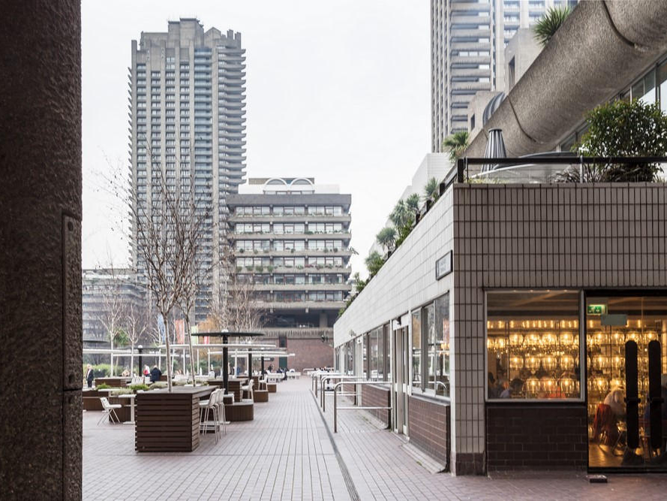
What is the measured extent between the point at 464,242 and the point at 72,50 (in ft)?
34.5

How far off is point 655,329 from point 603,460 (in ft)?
6.19

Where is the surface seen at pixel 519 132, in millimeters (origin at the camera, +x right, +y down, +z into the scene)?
(6525, -4130, 30024)

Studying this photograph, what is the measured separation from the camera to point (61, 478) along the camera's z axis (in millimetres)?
1356

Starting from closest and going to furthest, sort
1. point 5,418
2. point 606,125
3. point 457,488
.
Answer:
point 5,418
point 457,488
point 606,125

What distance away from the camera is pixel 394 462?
13.2 metres

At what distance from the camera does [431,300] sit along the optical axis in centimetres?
1404

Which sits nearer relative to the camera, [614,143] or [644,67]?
[614,143]

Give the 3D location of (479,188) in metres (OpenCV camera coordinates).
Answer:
(1.99, -0.84, 11.68)

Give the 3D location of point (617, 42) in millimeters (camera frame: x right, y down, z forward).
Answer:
(6751, -4934, 20320)

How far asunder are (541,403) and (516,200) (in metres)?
2.74

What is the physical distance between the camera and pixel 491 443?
11.3 metres

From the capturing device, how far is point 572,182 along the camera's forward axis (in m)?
11.8

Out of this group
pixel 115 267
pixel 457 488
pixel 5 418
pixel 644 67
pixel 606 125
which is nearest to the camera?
pixel 5 418

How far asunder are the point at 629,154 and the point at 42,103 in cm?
1285

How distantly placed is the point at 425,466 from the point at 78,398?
456 inches

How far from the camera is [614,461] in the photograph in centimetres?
1136

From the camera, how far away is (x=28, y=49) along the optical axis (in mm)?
1357

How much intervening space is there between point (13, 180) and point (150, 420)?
561 inches

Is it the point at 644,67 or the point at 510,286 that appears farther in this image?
the point at 644,67

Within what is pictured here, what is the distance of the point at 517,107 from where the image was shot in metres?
29.7

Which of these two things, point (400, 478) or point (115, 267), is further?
point (115, 267)

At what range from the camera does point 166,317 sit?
18.3 m
